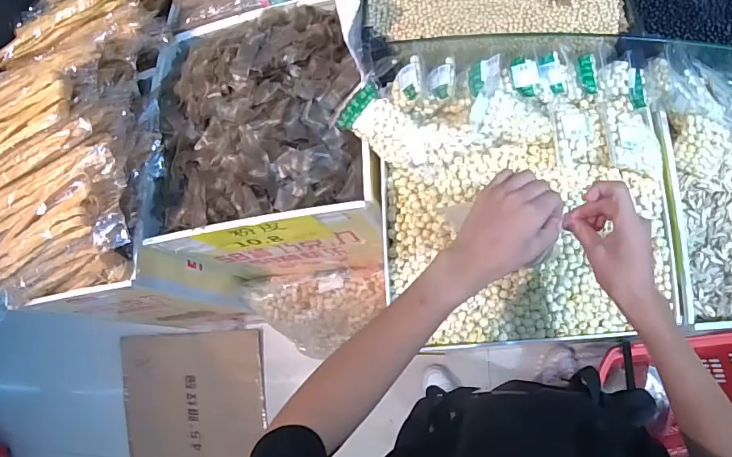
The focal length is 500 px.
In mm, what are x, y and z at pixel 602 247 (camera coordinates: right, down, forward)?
(218, 13, 425)

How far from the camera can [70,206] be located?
69.3 centimetres

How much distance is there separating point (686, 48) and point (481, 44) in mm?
321

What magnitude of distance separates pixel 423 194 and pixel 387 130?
0.106 m

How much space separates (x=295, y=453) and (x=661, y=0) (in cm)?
76.8

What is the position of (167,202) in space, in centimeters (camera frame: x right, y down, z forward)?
(-34.8, -5.6, 81.9)

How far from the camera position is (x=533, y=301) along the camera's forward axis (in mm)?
630

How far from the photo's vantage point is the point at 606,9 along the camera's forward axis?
0.649 m

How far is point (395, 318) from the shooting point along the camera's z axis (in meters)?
0.415

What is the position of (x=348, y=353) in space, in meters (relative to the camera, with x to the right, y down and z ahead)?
(-0.016, 0.103, 0.405)

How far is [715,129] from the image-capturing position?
580 millimetres

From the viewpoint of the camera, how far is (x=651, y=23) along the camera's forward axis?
611 millimetres

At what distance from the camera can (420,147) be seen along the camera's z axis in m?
0.687

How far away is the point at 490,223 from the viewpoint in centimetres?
43.7

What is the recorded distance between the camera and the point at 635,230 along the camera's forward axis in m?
0.405
